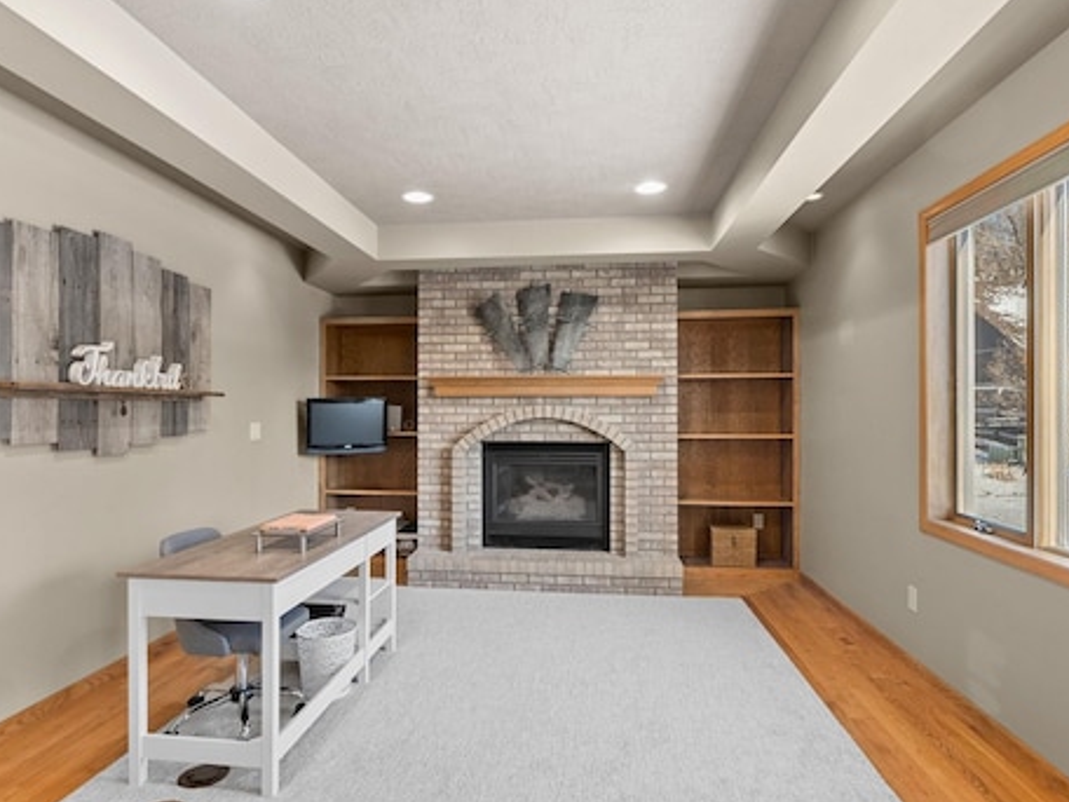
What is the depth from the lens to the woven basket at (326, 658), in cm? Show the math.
Opposite edges: (311, 619), (311, 699)
Real size parallel to the image plane ≈ 33.3 cm
Apparent size = 699 - 619 = 80 px
Focal length ≈ 640 px
Depth = focal length × real size / apparent size = 640 × 33.3 / 80 = 266.4 cm
